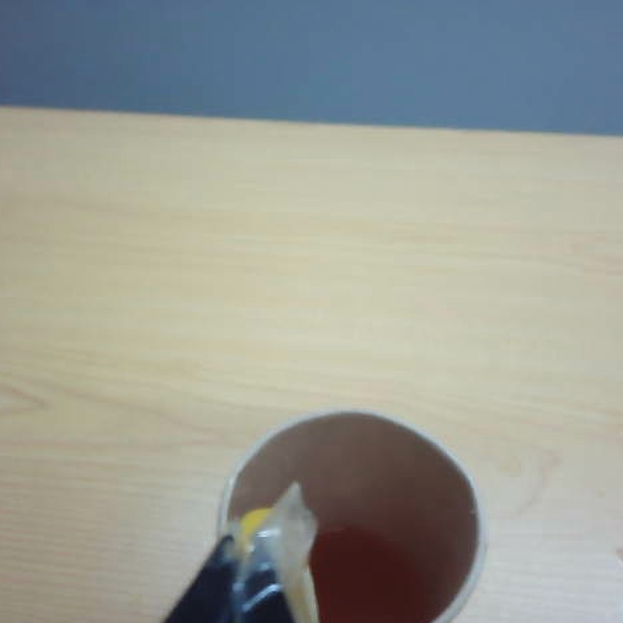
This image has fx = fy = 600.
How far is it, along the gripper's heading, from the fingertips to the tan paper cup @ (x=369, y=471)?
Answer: 8.9 centimeters
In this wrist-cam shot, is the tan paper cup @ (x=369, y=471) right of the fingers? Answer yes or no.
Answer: yes
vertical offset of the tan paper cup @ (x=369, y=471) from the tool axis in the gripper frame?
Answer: down 6.4 centimeters
